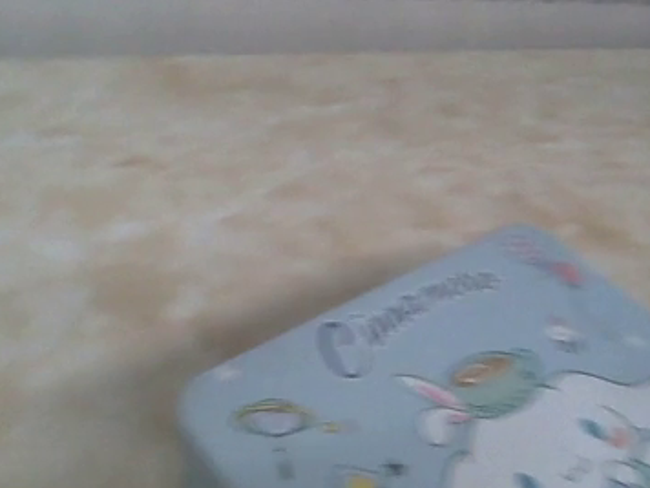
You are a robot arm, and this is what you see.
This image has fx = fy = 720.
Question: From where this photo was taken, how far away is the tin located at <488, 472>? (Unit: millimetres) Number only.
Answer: 203

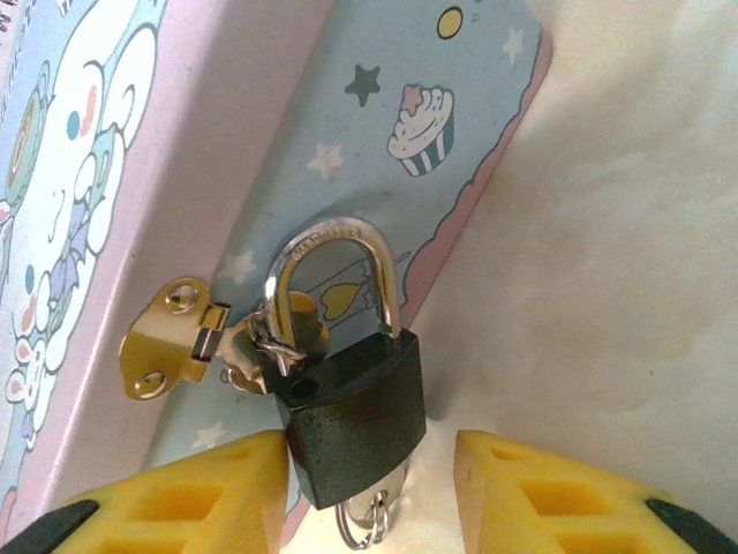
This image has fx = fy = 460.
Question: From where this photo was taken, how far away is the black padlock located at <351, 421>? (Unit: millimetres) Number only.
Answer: 85

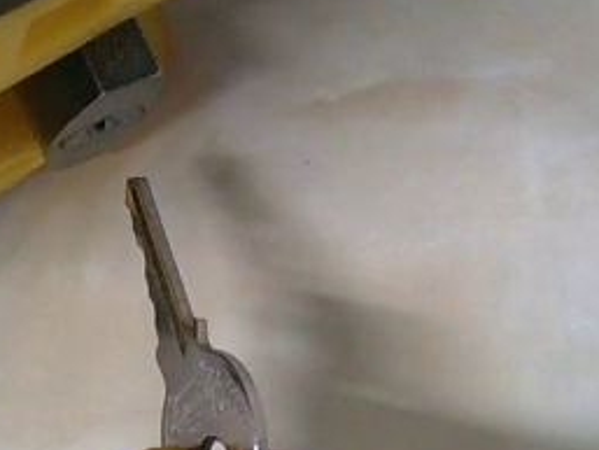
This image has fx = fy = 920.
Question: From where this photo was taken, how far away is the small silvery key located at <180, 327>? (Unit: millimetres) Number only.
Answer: 101

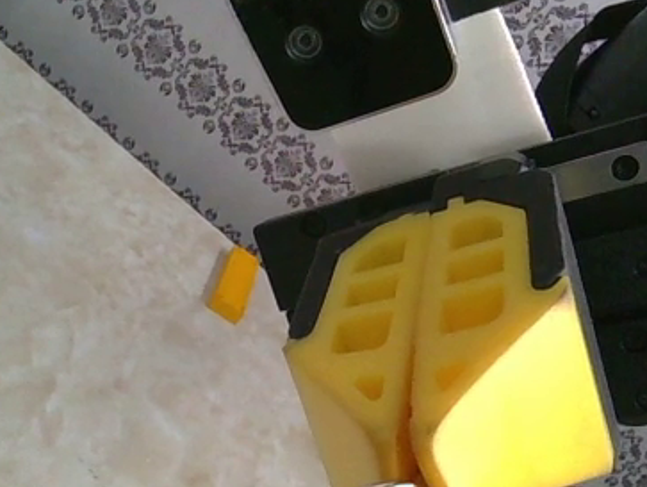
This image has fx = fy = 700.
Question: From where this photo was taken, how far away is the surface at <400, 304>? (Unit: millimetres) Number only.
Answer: 124

